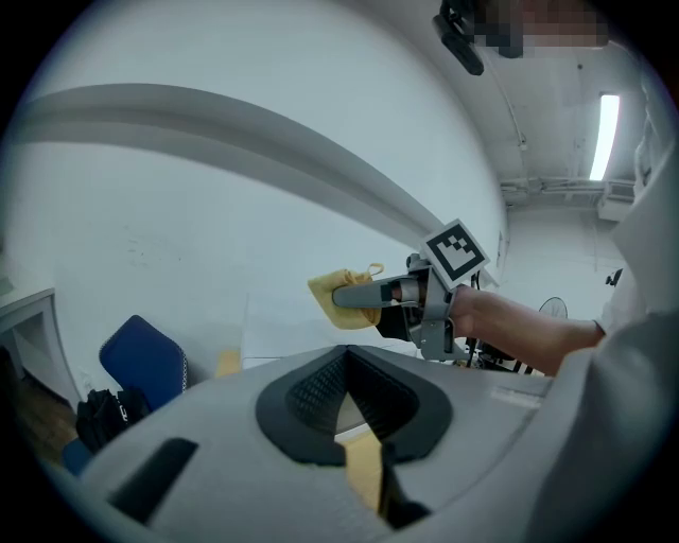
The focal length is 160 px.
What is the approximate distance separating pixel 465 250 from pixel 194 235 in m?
0.66

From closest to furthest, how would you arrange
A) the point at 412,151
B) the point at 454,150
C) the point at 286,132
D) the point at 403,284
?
the point at 403,284, the point at 286,132, the point at 412,151, the point at 454,150

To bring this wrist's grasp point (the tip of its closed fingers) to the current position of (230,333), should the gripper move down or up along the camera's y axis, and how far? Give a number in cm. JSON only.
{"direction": "down", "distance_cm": 17.6}

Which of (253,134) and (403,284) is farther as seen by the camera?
(253,134)

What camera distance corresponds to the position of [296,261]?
0.58 m

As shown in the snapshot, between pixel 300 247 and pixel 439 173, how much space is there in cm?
84.6

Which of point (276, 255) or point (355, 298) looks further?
point (276, 255)

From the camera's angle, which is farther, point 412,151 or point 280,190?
point 412,151

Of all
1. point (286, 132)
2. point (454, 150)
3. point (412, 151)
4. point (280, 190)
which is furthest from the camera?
point (454, 150)

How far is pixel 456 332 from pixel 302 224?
56.1 centimetres

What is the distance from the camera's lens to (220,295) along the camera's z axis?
0.47 m

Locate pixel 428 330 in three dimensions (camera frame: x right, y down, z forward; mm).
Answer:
(100, 70, 166)

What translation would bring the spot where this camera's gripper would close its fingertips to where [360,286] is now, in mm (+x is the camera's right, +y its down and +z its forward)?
(15, -33, 83)

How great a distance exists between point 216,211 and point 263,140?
0.989 ft

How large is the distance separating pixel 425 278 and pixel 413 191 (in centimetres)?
62.2

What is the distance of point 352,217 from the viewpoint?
68.0 cm

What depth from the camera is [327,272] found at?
2.143ft

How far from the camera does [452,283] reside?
0.14 metres

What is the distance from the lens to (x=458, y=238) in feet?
0.51

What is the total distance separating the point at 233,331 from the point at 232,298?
0.12 m

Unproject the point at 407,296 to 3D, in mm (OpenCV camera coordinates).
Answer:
(75, 30, 172)

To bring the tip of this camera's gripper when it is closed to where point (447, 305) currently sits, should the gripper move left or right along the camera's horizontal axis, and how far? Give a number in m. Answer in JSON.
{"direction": "right", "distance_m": 0.101}

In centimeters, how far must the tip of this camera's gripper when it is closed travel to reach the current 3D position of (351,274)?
11.6

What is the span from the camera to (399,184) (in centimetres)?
58.3

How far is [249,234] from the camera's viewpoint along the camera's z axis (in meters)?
0.49

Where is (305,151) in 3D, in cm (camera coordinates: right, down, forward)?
(-13.3, -43.7, 50.1)

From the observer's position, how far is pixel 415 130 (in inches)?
23.64
